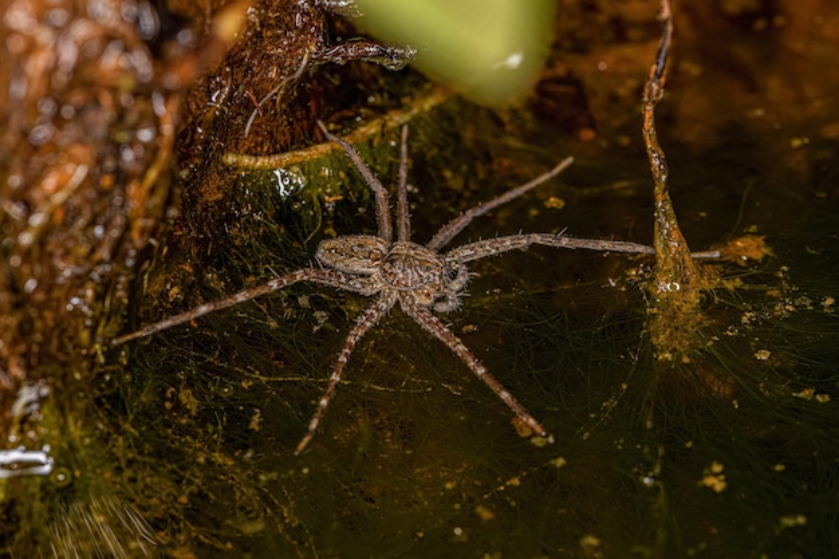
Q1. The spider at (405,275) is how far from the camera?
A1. It's 0.149m away.

